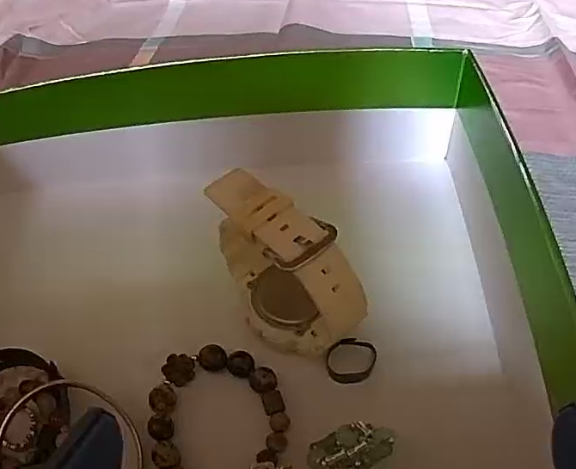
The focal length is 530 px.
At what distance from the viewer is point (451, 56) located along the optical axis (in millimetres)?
226

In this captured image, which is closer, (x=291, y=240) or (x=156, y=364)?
(x=291, y=240)

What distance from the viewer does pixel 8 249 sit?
10.29 inches

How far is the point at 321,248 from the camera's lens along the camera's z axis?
0.579 ft

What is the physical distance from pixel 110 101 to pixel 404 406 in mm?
192

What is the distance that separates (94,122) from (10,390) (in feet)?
0.44

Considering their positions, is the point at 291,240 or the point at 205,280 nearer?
the point at 291,240

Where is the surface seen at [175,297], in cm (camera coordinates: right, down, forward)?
(-5.1, 2.8, 23.6)

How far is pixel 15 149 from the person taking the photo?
0.26 metres

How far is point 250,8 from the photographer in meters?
0.40

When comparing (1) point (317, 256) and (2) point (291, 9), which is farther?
(2) point (291, 9)

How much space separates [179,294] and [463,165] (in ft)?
0.48

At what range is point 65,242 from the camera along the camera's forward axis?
261 mm

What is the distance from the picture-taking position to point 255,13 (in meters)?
0.40

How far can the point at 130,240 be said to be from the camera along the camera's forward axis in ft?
0.85

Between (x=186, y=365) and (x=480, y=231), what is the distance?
0.14 m

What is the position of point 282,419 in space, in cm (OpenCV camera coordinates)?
(-0.3, 7.0, 19.2)

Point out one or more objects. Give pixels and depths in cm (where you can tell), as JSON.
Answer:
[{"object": "cream watch", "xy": [294, 273]}, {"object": "green box", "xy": [212, 79], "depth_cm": 23.6}, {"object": "small dark ring", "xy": [352, 363]}, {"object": "metal bangle", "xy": [122, 441]}, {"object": "dark bead bracelet", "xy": [217, 432]}]
